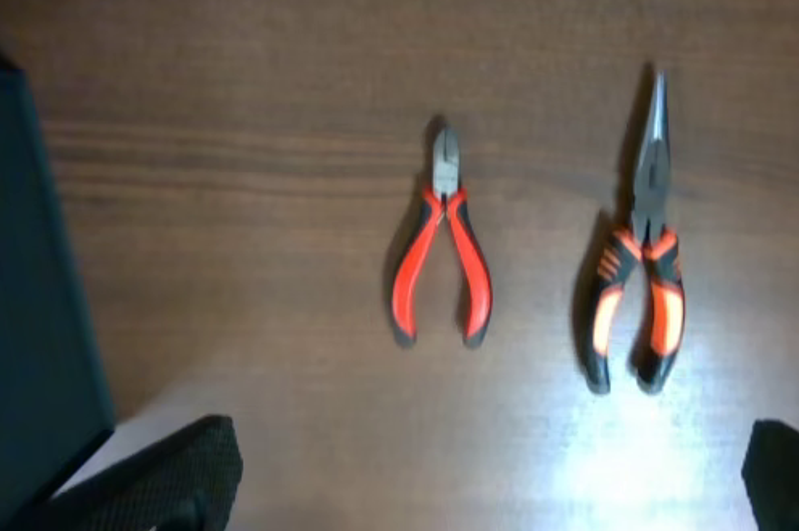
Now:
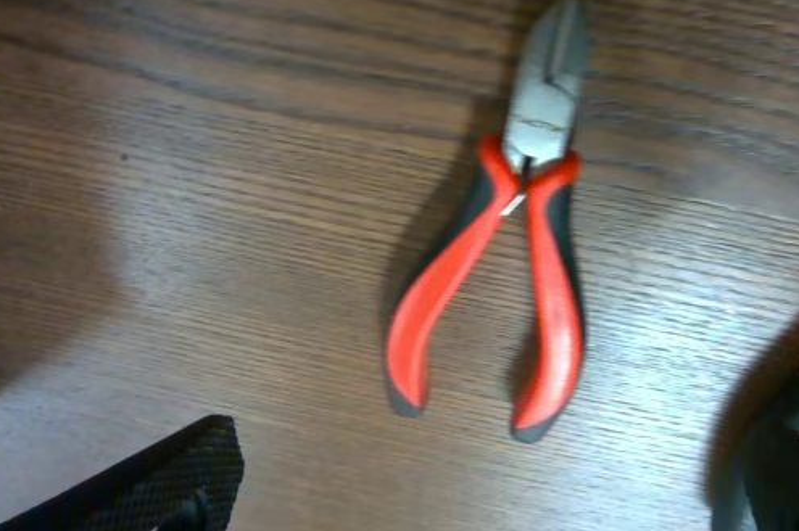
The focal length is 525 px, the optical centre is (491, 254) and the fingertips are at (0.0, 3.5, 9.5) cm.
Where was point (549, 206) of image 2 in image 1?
[458, 214]
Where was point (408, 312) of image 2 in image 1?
[399, 287]
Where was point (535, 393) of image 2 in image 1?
[471, 315]
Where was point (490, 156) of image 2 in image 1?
[427, 195]
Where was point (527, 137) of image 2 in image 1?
[442, 184]
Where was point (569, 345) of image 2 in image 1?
[484, 286]
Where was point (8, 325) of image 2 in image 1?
[152, 359]
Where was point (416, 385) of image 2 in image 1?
[410, 326]
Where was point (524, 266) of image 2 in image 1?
[452, 252]
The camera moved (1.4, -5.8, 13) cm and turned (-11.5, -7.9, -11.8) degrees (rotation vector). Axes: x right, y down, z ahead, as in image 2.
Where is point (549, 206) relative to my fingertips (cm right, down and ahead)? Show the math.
Match in image 1: (458, 214)
Lens distortion: small
Without the rotation = (458, 214) rotated by (11.5, 7.9, 11.8) degrees = (551, 107)
Disparity in y = 107 − 206 = -99 px
Pixels from centre = 107 − 254 = -147 px
Depth = (focal length × move down − pixels from centre × move ahead) / disparity = (525 × (-5.8) − (-147) × 13) / (-99) = (-3045 − (-1911)) / (-99) = -1134 / (-99) = 11.5 cm
Right of the camera = (x − centre x) × depth / focal length = (549 − 491) × 11.5 / 525 = 1.3 cm
Down from the camera = (y − centre y) × depth / focal length = (206 − 254) × 11.5 / 525 = -1.1 cm
Offset = (right, down, depth) − fingertips = (1.3, -1.1, 11.5) − (0.0, 3.5, 9.5) = (1.3, -4.6, 2.0) cm
Would the fingertips close on that exact spot? no
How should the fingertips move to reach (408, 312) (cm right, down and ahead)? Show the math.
Match in image 1: (399, 287)
Lens distortion: small
Without the rotation = (399, 287) rotated by (11.5, 7.9, 11.8) degrees = (478, 170)
Disparity in y = 170 − 312 = -142 px
Pixels from centre = 170 − 254 = -84 px
Depth = (focal length × move down − pixels from centre × move ahead) / disparity = (525 × (-5.8) − (-84) × 13) / (-142) = (-3045 − (-1092)) / (-142) = -1953 / (-142) = 13.8 cm
Right of the camera = (x − centre x) × depth / focal length = (408 − 491) × 13.8 / 525 = -2.2 cm
Down from the camera = (y − centre y) × depth / focal length = (312 − 254) × 13.8 / 525 = 1.5 cm
Offset = (right, down, depth) − fingertips = (-2.2, 1.5, 13.8) − (0.0, 3.5, 9.5) = (-2.2, -2.0, 4.3) cm
Would the fingertips close on that exact spot? no
